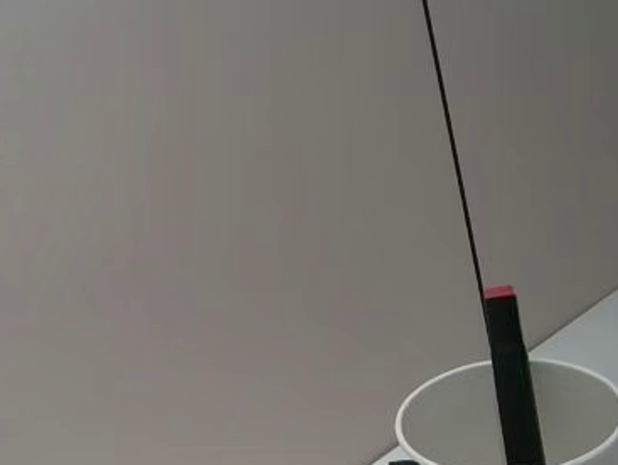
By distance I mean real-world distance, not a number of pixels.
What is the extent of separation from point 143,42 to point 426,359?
28.2 cm

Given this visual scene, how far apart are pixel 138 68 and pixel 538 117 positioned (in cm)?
32.0

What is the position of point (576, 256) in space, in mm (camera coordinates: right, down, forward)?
(215, 21, 568)

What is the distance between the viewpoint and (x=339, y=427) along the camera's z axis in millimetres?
426

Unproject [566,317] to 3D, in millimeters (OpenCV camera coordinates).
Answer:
(208, 70, 565)

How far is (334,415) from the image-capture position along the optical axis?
16.64 inches

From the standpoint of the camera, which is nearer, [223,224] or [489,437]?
[489,437]

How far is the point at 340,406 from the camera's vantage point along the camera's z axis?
0.426 metres

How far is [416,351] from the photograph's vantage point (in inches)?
18.27

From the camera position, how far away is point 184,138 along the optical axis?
0.352 meters

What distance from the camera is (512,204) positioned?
20.29 inches

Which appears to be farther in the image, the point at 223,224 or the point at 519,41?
the point at 519,41

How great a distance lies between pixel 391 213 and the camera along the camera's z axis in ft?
1.457

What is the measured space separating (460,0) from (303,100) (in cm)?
15.0

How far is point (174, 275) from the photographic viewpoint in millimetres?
351

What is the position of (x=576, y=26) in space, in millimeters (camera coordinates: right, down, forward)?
(202, -157, 544)

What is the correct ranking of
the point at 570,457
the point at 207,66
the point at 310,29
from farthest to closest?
the point at 310,29 → the point at 207,66 → the point at 570,457

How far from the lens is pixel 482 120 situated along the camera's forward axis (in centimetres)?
49.1

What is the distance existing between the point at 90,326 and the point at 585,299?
0.424 meters

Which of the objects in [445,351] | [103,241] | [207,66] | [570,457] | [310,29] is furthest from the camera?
[445,351]

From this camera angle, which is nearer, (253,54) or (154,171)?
(154,171)

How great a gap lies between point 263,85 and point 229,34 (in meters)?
0.033

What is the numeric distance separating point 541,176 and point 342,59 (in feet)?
0.674
